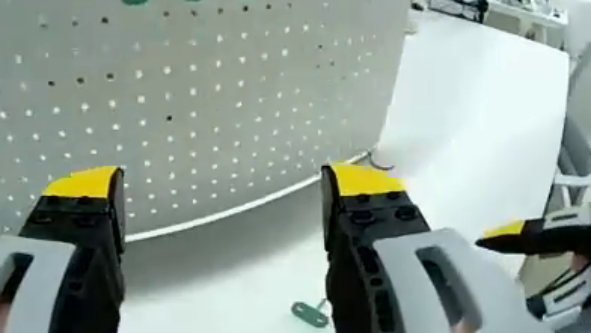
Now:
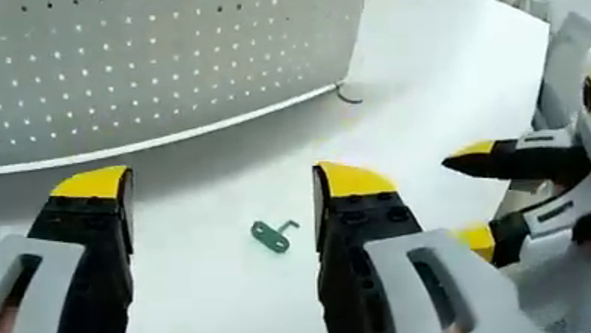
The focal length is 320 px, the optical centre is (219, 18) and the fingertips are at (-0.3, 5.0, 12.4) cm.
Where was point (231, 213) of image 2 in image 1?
[264, 296]
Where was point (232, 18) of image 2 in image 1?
[273, 106]
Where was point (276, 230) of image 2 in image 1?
[315, 308]
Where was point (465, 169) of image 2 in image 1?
[496, 247]
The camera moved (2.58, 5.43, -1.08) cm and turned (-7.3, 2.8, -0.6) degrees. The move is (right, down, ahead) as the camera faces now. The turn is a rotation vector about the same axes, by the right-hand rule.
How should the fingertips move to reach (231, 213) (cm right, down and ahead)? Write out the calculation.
Match in image 1: (264, 296)
Lens distortion: too large to triangulate
Estimated depth: about 29.6 cm
Right of the camera: about 1.2 cm
Down from the camera: about 20.7 cm
Offset = (right, down, depth) - fingertips = (1.2, 20.7, 29.6) - (-0.3, 5.0, 12.4) = (1.5, 15.7, 17.2) cm
Between the fingers? no
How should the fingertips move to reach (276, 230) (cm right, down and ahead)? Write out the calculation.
Match in image 1: (315, 308)
Lens distortion: too large to triangulate
Estimated depth: about 27.1 cm
Right of the camera: about 5.8 cm
Down from the camera: about 21.7 cm
Offset = (right, down, depth) - fingertips = (5.8, 21.7, 27.1) - (-0.3, 5.0, 12.4) = (6.1, 16.7, 14.7) cm
Between the fingers? no
